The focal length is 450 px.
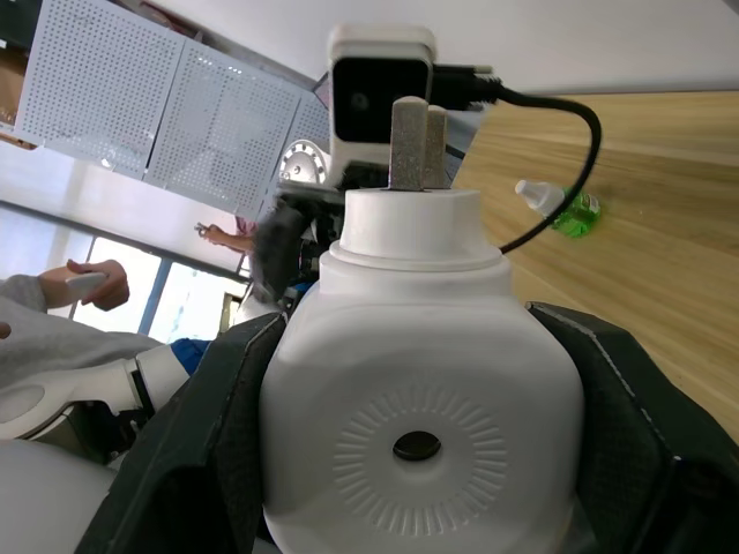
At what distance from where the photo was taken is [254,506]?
0.075 meters

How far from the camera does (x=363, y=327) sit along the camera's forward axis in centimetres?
7.4

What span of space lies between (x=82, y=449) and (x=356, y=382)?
31.3 centimetres

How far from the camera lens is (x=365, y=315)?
76mm

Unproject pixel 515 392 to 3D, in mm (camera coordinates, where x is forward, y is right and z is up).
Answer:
(73, 24, -19)

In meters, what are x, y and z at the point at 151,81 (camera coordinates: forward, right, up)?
(1.397, -0.681, 0.608)

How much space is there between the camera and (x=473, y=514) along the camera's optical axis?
81mm

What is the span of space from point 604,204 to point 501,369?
1.357ft

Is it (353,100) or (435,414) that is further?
(353,100)

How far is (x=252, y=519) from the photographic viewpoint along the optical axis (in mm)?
73

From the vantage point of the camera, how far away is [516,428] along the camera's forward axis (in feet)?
0.246

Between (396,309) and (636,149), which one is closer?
(396,309)

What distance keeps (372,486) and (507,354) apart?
3.3cm

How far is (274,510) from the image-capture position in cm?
8.0

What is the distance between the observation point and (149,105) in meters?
1.419

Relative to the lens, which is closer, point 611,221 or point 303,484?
point 303,484

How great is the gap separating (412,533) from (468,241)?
5.4cm

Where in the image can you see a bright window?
(174, 312)
